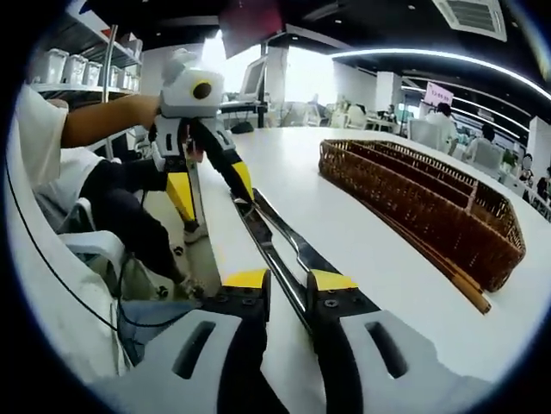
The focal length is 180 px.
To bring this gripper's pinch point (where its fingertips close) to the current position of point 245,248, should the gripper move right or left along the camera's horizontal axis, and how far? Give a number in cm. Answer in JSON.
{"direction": "left", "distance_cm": 4.5}

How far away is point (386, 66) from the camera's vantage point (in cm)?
377.4

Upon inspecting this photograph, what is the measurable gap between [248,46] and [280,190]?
860mm

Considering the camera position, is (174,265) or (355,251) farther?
(174,265)

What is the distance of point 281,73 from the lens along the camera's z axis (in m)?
3.652

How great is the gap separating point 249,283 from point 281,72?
456.6 centimetres

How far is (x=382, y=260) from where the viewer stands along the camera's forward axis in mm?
138

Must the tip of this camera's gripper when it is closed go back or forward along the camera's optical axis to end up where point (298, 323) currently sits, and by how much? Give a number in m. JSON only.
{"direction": "back", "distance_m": 0.038}

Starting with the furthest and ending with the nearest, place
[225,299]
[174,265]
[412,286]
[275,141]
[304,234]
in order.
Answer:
[174,265]
[275,141]
[304,234]
[412,286]
[225,299]

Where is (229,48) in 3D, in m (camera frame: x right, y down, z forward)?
(-0.338, -0.859, 0.806)

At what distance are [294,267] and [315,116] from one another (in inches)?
156.91

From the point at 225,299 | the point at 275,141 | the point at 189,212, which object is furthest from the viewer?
the point at 275,141

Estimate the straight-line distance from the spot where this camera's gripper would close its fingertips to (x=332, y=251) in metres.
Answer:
0.037

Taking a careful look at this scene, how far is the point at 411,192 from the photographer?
0.546 feet

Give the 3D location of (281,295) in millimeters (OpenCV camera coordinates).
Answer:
(-3, 69, 109)

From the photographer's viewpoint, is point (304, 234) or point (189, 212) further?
point (304, 234)

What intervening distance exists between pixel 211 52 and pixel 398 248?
440.6 centimetres

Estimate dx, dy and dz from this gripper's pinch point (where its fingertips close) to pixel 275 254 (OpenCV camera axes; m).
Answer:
(-0.020, -0.005, 0.014)

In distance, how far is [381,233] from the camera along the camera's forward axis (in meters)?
0.171

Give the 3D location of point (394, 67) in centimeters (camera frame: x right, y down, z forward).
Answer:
(315.4, -360.2, 365.5)

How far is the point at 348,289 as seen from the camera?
0.082 metres

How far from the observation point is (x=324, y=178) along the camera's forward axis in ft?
0.948

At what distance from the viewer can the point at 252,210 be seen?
197 mm

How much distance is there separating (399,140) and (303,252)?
99.9 cm

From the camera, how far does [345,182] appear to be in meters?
0.260

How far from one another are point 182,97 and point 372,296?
10.12 inches

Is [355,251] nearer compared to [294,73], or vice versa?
[355,251]
